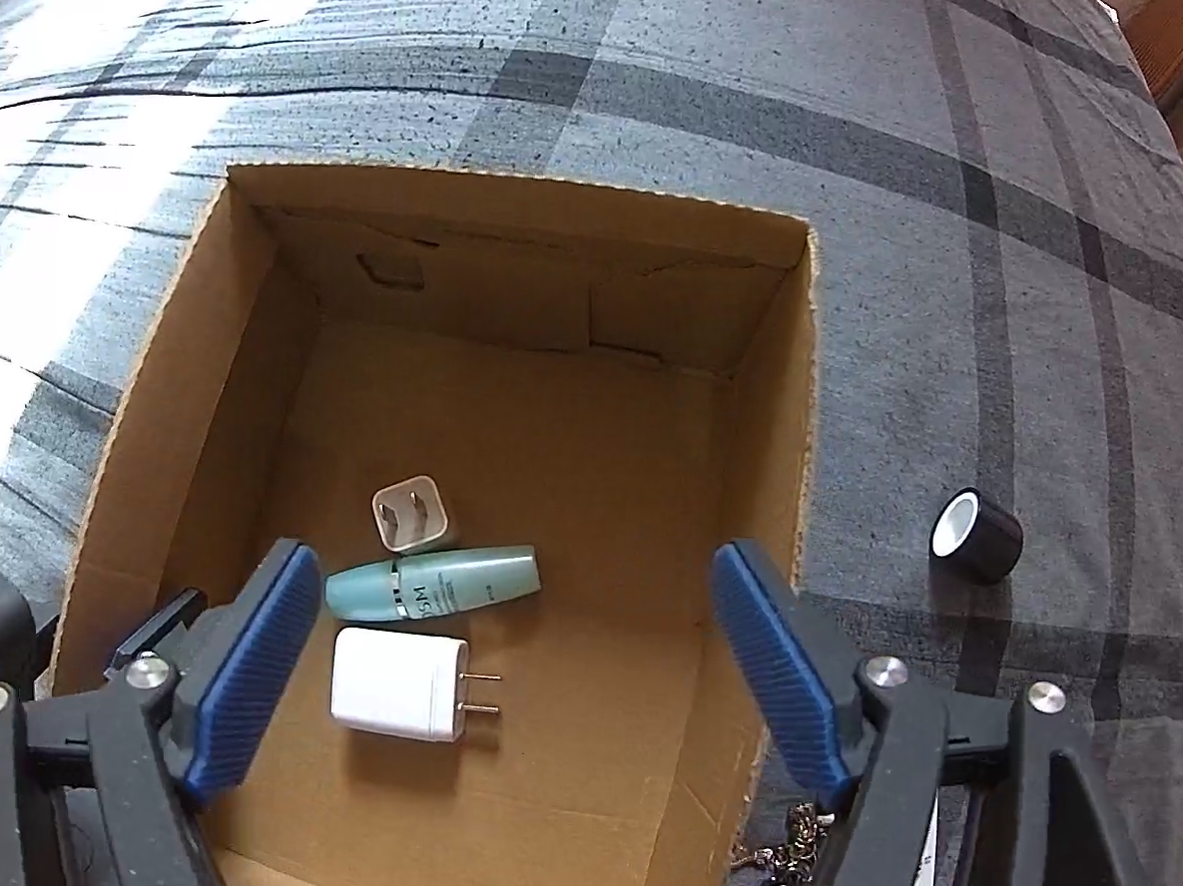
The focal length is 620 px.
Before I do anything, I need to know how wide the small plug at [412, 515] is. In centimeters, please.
The small plug at [412, 515]: about 2.8cm.
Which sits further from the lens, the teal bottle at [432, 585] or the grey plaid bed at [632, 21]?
The grey plaid bed is farther.
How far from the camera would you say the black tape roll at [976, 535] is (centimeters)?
The black tape roll at [976, 535] sits about 21.0cm away.
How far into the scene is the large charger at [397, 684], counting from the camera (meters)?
0.211m from the camera.
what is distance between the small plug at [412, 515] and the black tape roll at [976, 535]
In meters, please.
0.244m or so.
